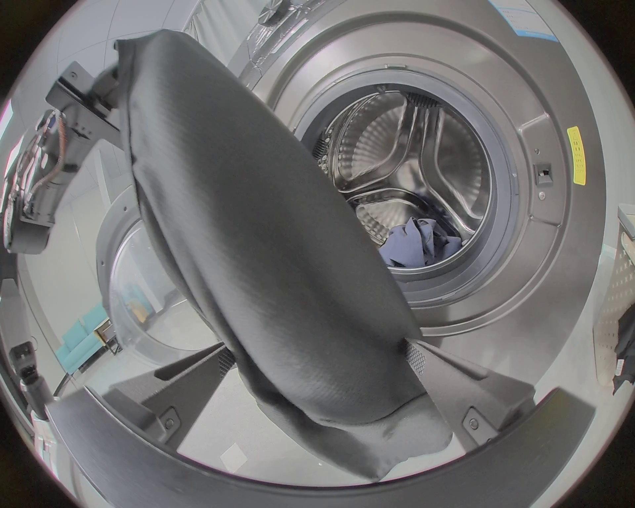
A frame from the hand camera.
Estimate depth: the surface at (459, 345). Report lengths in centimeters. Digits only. 20.7
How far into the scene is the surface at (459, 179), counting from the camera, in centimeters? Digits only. 32.1
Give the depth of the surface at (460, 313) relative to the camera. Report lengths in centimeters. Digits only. 19.2
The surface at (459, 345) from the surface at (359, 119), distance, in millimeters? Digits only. 561
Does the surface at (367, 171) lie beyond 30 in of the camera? No.
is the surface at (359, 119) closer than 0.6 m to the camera Yes.
